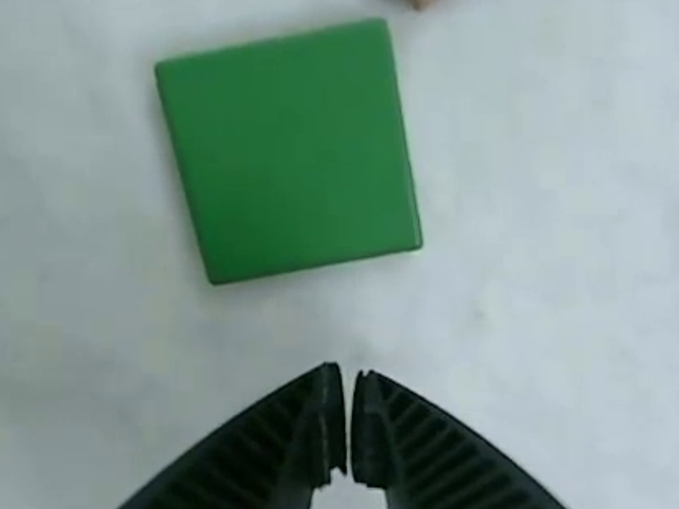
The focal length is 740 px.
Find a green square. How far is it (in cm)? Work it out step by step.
Pixel: (289, 149)
Edges: (270, 39), (311, 268)
Apparent size = √((311 - 270)² + (268 - 39)²) = 233 px
Real size ≈ 3.5 cm
Distance from the camera = focal length × real size / apparent size = 740 × 3.5 / 233 = 11.1 cm
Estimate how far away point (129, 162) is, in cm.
12.4
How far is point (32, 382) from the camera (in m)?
0.135
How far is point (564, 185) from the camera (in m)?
0.126
